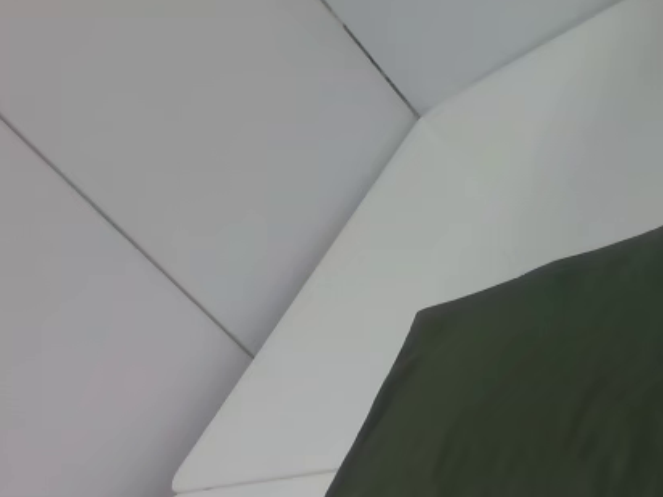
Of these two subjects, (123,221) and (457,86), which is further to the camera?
(457,86)

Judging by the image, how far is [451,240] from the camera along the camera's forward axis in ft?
2.801

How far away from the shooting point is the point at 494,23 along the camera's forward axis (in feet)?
3.551

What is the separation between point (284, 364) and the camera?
0.916 meters

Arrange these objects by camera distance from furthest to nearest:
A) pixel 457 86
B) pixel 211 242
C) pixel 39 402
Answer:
pixel 457 86
pixel 211 242
pixel 39 402

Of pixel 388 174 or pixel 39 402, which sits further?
pixel 388 174

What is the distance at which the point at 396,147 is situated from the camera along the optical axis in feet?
3.866

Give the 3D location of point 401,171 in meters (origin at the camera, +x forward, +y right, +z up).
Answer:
(1.107, 0.079, 0.088)

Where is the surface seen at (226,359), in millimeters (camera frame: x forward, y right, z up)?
(987, -107, -113)

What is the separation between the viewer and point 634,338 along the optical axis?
21.30 inches

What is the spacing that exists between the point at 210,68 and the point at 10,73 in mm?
207

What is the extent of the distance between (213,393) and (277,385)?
11.0 cm

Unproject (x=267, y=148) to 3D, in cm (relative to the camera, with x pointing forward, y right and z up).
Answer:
(106.0, -6.8, 10.7)

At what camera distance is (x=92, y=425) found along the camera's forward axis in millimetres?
893

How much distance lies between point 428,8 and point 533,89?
0.554 ft

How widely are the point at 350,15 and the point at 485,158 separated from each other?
0.920 ft

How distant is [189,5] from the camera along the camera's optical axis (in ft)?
3.364

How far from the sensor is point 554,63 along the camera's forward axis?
101.3 cm

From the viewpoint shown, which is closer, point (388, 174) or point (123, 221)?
point (123, 221)

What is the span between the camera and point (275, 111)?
1074mm

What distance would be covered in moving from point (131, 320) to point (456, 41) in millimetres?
484

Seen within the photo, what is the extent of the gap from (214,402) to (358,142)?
358 millimetres

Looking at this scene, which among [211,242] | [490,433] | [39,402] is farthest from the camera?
[211,242]
